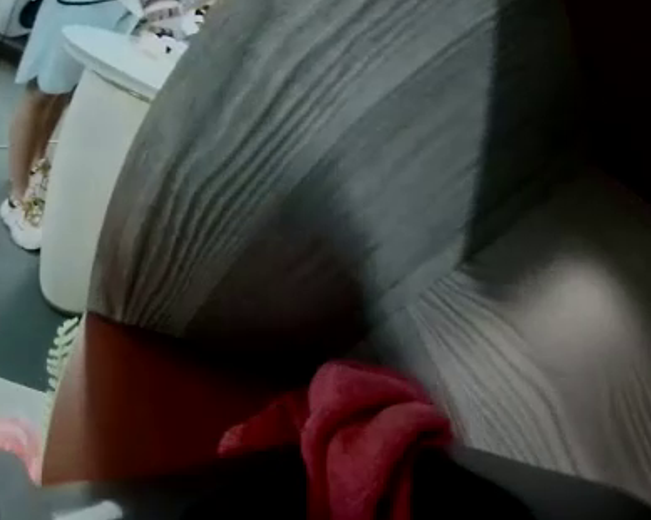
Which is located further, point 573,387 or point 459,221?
point 459,221

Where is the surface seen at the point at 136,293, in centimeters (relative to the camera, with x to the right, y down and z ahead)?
(-7.5, 1.0, 9.1)

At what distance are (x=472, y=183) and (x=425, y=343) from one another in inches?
2.96

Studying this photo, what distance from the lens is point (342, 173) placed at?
0.078 m

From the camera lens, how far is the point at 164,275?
89mm

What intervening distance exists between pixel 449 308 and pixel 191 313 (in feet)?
0.386

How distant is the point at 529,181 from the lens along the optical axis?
89mm

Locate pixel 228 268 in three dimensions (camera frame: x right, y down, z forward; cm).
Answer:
(-3.6, 0.2, 9.3)

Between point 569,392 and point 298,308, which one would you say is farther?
point 298,308

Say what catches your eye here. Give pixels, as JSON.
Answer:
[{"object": "bunched red cloth", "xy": [367, 443]}]

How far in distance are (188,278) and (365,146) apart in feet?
0.251

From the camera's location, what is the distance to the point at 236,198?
77mm

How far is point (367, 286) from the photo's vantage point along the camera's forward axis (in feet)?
0.373

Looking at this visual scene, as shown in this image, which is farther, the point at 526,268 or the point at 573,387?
the point at 526,268

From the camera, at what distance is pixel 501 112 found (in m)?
0.070

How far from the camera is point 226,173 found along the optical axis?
0.072 metres

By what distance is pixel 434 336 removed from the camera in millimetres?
109
